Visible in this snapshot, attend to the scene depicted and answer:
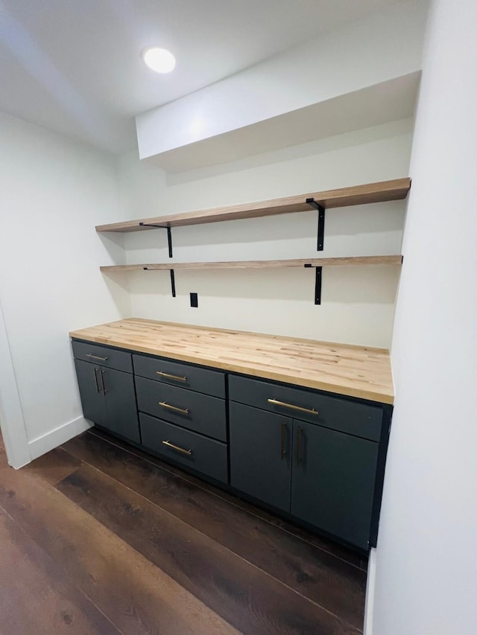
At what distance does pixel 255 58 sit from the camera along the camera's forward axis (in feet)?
4.30

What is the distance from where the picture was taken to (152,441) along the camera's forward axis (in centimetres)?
191

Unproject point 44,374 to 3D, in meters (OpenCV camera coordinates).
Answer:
(-1.51, 0.44, 2.06)

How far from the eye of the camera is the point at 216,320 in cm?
217

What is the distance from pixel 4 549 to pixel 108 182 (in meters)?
2.64

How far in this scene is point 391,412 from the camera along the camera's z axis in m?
1.08

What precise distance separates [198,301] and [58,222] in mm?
1246

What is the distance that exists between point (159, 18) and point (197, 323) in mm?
1750

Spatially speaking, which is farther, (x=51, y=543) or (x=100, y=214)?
(x=100, y=214)

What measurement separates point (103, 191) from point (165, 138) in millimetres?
986

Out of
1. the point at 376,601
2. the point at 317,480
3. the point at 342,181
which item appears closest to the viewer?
the point at 376,601

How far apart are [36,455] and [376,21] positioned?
3.30m

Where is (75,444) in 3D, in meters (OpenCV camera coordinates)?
(-1.36, 1.06, 2.22)

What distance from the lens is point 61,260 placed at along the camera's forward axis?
2.11 meters

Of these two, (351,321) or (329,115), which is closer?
(329,115)

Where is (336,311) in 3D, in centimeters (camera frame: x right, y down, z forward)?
(63, -4, 169)

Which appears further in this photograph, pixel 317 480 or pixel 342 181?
pixel 342 181

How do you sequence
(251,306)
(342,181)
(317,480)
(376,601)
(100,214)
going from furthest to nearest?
(100,214)
(251,306)
(342,181)
(317,480)
(376,601)

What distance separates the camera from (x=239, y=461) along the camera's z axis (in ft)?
5.04

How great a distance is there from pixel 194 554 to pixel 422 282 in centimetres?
163

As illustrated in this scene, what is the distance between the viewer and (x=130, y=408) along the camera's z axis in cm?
197

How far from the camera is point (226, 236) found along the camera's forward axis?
2.00m

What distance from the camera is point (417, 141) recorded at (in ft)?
3.50
